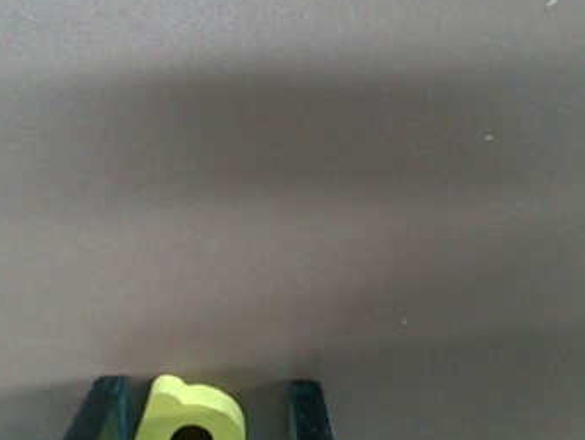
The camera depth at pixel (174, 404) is 0.154m.
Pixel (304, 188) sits 0.147m from the camera.
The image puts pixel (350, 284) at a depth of 0.155m.
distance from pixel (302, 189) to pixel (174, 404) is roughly 0.057m
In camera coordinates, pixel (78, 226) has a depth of 0.147m.
